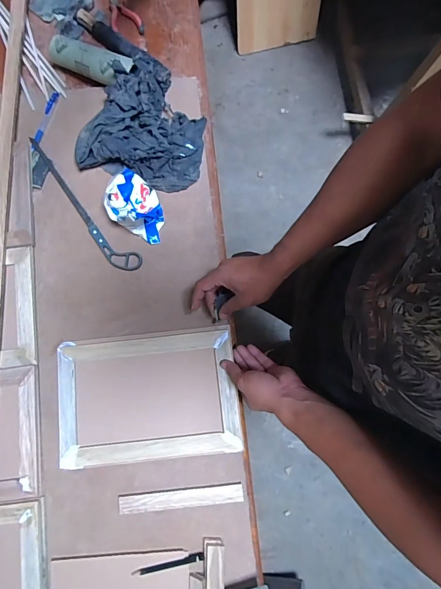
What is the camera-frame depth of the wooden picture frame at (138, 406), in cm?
57.7
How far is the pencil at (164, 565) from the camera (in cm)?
53.1
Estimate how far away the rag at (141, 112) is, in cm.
64.3
